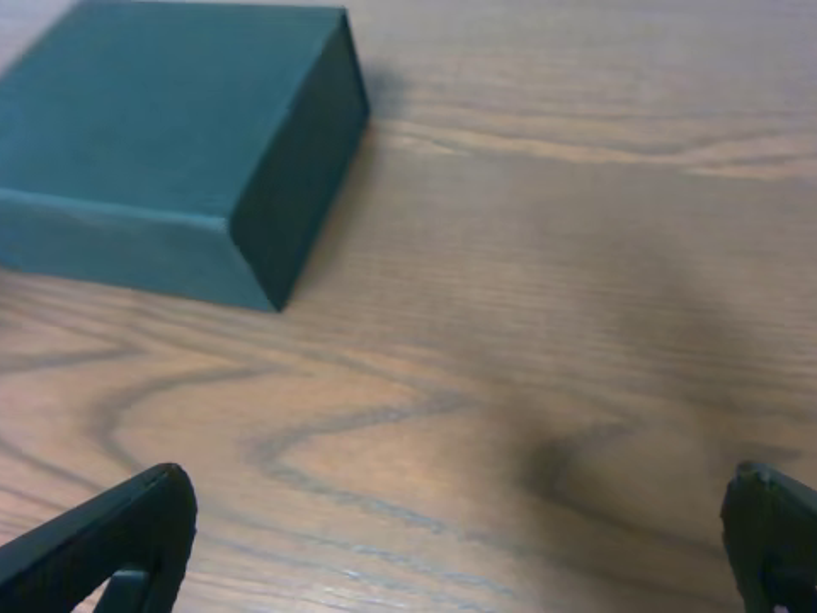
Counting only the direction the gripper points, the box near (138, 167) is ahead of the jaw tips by 21.5 cm.
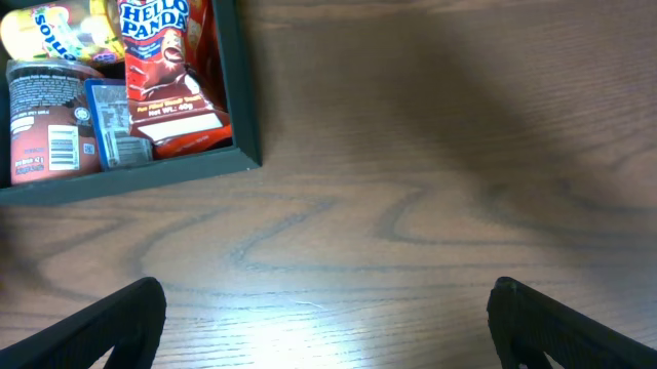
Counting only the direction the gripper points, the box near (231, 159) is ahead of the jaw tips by 17.6 cm.
